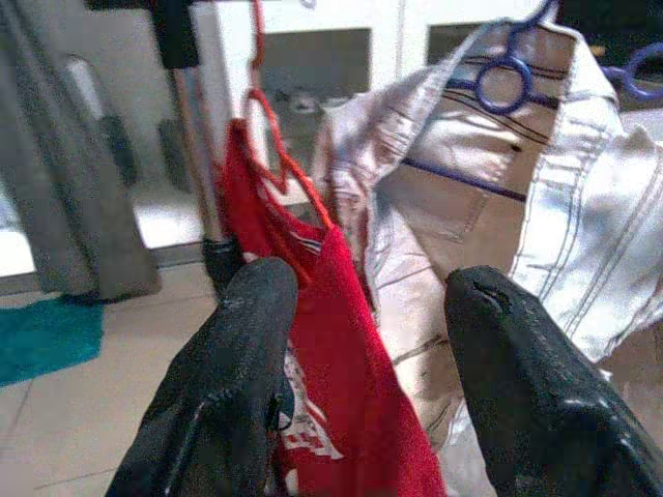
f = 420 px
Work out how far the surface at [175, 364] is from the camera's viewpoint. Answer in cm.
6.8 centimetres

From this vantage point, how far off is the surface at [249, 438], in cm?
6.7 centimetres

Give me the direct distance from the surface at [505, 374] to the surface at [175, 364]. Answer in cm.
5.5 centimetres

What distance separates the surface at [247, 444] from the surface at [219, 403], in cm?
1.1 centimetres

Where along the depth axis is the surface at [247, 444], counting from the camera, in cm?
6.7 centimetres

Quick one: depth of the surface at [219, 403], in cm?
6.0 centimetres

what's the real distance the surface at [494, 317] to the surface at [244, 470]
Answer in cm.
5.0 centimetres

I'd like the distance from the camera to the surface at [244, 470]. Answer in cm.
6.8 centimetres

